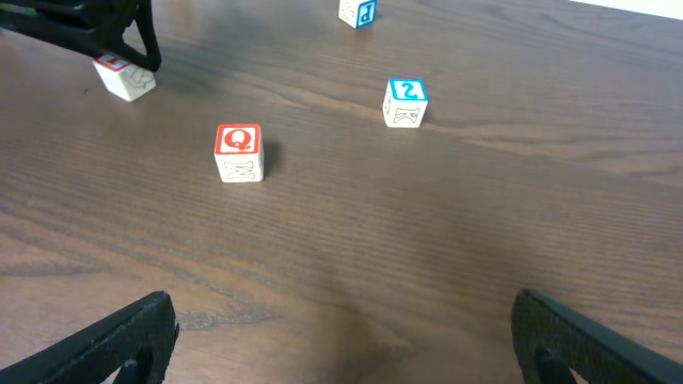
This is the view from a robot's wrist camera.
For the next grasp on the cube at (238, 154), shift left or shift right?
left
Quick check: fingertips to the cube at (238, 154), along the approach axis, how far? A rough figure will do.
roughly 0.15m
